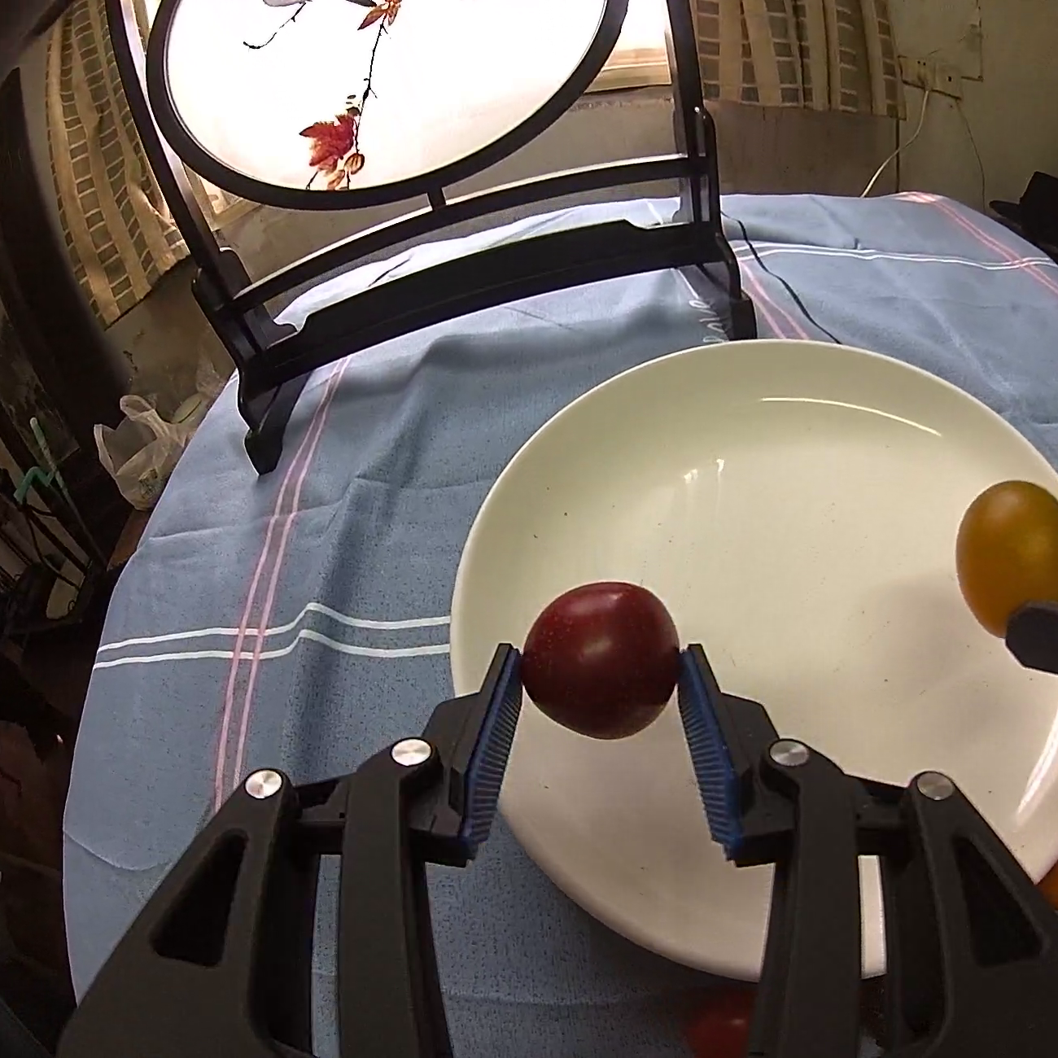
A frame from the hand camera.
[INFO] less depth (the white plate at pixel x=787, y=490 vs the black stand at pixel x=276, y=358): The white plate
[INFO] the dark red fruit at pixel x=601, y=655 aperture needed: 4 centimetres
